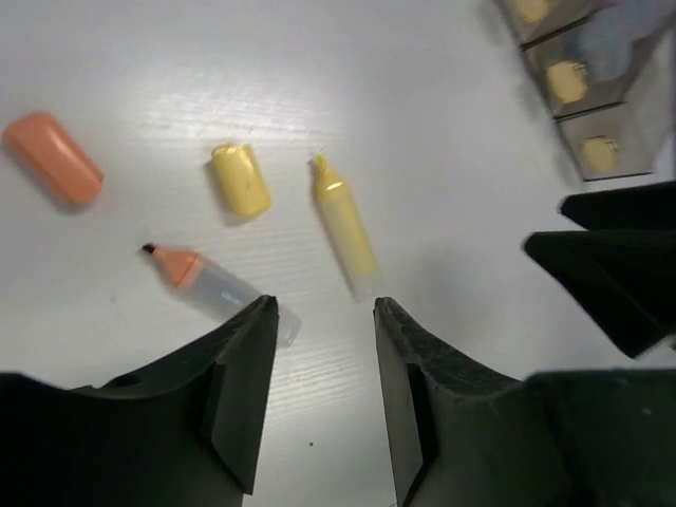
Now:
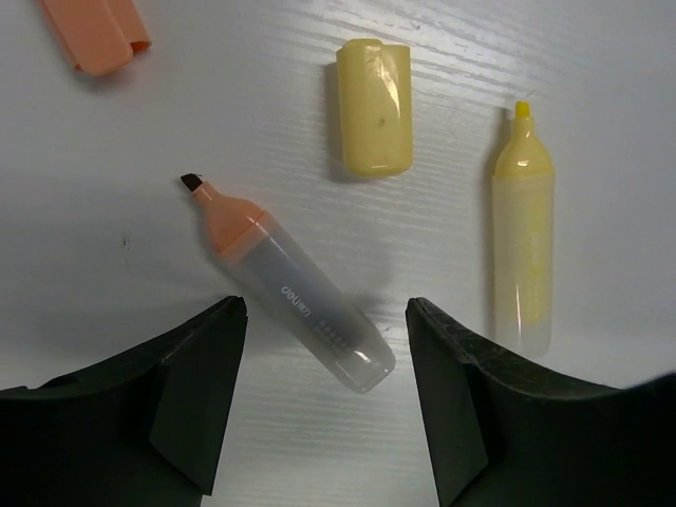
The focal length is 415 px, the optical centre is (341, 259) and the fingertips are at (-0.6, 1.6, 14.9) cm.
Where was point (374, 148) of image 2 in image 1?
[249, 200]
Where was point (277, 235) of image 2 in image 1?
[209, 264]
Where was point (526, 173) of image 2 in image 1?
[334, 191]
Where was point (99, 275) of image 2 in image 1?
[101, 328]
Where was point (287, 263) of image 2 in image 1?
[220, 279]
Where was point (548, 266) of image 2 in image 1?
[365, 238]
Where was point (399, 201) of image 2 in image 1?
[271, 226]
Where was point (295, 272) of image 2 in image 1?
[227, 283]
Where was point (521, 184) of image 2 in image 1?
[333, 197]
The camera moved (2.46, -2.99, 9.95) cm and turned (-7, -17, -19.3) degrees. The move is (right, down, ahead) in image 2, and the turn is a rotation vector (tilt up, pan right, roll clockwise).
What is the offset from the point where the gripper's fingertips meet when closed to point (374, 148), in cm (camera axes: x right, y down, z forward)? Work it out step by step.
Same point in image 1: (249, 200)
Lens distortion: small
With the camera's turn undone = (249, 200) rotated by (7, 17, 19.3) degrees = (404, 142)
Shift in x = 404 - 374 = 30 px
Pixels from centre = 404 - 341 = 63 px
Depth = (focal length * move right - pixels from centre * move ahead) / shift = (415 * 2.46 - 63 * 9.95) / 30 = (1020.9 - 626.85) / 30 = 394.05 / 30 = 13.1 cm
Right of the camera = (x - centre x) * depth / focal length = (374 - 341) * 13.1 / 415 = 1.0 cm
Down from the camera = (y - centre y) * depth / focal length = (148 - 259) * 13.1 / 415 = -3.5 cm
From the fingertips = (right, down, depth) - fingertips = (1.0, -3.5, 13.1) - (-0.6, 1.6, 14.9) = (1.6, -5.1, -1.8) cm
Between the fingers? no
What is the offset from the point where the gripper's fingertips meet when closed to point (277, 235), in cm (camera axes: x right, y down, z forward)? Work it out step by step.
Same point in image 1: (209, 264)
Lens distortion: small
With the camera's turn undone = (209, 264) rotated by (7, 17, 19.3) degrees = (347, 192)
Shift in x = 347 - 277 = 70 px
Pixels from centre = 347 - 341 = 6 px
Depth = (focal length * move right - pixels from centre * move ahead) / shift = (415 * 2.46 - 6 * 9.95) / 70 = (1020.9 - 59.7) / 70 = 961.2 / 70 = 13.7 cm
Right of the camera = (x - centre x) * depth / focal length = (277 - 341) * 13.7 / 415 = -2.1 cm
Down from the camera = (y - centre y) * depth / focal length = (235 - 259) * 13.7 / 415 = -0.8 cm
From the fingertips = (right, down, depth) - fingertips = (-2.1, -0.8, 13.7) - (-0.6, 1.6, 14.9) = (-1.5, -2.4, -1.2) cm
Between the fingers? no
